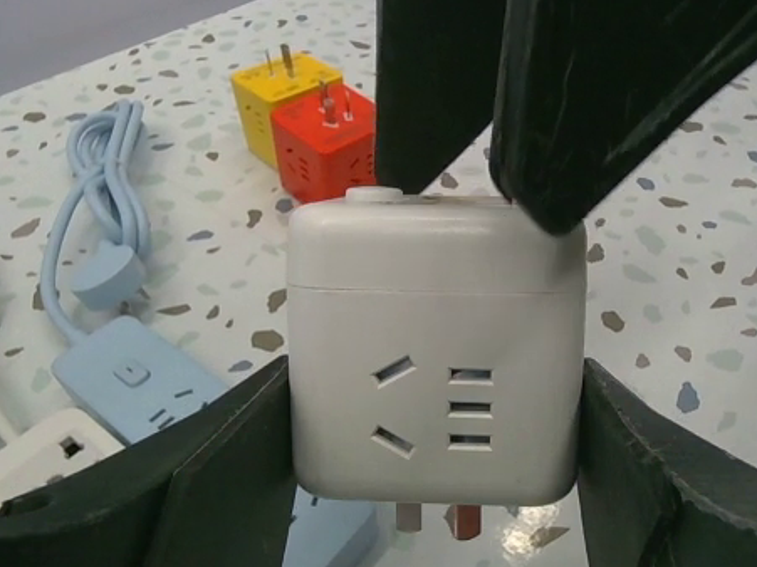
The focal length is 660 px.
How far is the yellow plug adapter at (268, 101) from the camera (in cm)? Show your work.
Real size ≈ 7.4 cm
Edge pixels: (243, 135), (306, 53)
Apparent size = √((306 − 243)² + (135 − 53)²) = 103 px
Distance from the camera = focal length × real size ÷ apparent size = 660 × 7.4 ÷ 103 = 47.4 cm
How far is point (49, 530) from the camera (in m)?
0.058
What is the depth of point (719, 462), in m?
0.087
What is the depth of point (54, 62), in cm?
59.3
